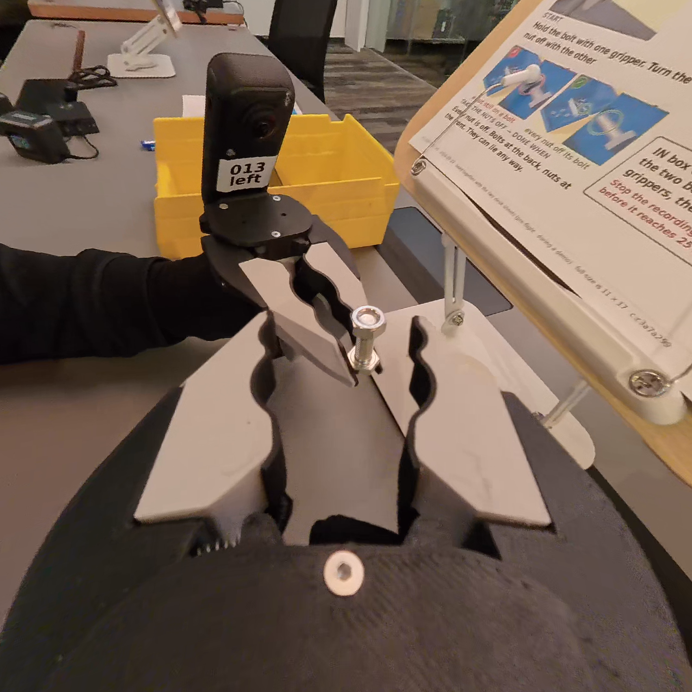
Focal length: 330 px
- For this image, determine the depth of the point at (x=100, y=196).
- 50.7 centimeters
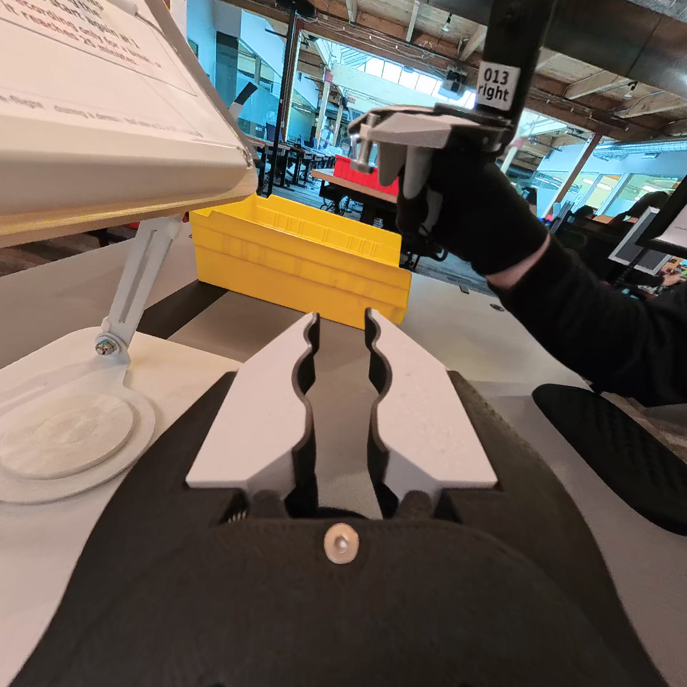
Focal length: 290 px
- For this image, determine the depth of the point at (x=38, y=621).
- 12.1 centimeters
